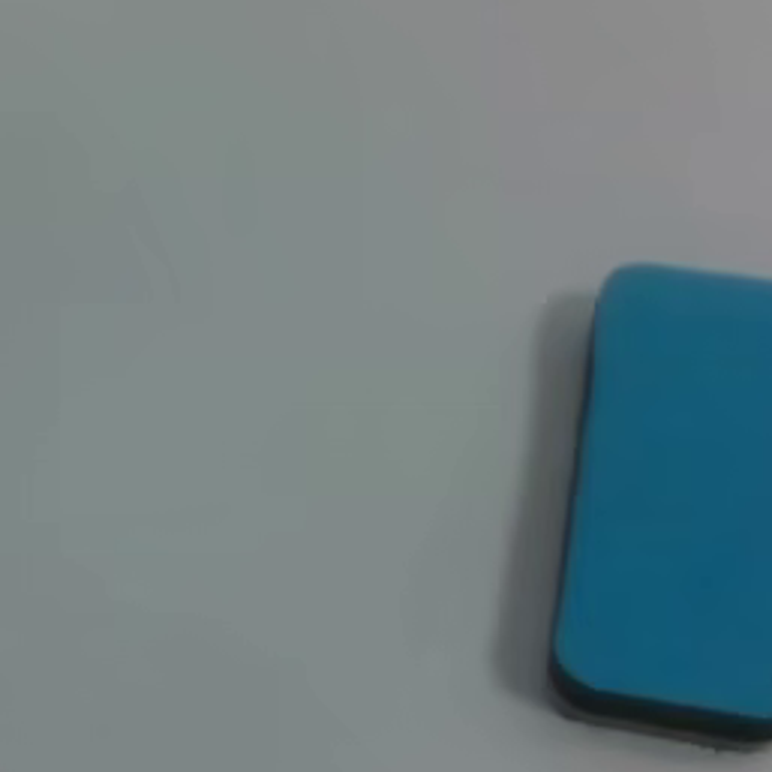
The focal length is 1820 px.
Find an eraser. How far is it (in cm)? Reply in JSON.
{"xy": [692, 497], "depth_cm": 39.6}
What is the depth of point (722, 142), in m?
0.441
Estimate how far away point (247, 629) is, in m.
0.405
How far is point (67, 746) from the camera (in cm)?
39.8
